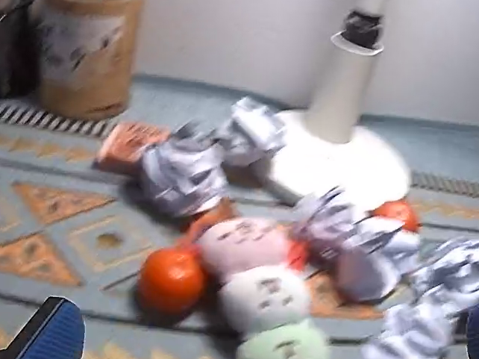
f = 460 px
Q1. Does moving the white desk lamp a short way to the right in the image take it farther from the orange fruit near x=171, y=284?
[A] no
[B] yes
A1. B

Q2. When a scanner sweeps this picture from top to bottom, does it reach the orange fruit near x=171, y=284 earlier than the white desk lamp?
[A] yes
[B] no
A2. B

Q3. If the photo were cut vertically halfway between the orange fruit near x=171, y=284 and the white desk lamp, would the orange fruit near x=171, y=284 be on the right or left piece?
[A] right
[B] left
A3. B

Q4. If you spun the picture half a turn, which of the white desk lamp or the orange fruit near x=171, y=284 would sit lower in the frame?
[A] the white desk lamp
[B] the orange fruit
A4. A

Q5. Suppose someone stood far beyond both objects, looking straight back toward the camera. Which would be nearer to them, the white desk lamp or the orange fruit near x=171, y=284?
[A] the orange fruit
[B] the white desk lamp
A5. B

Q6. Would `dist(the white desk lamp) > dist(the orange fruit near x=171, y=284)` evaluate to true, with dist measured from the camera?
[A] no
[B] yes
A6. B

